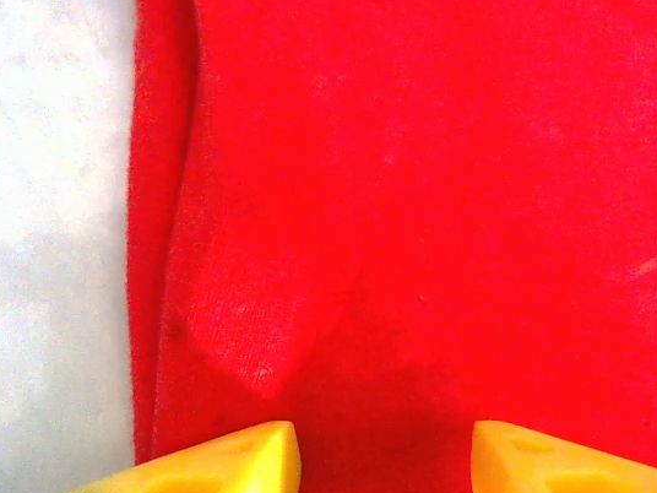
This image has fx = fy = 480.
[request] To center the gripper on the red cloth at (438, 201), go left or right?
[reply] Right
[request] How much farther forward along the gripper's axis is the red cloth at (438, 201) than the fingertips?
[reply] About 2.7 centimeters
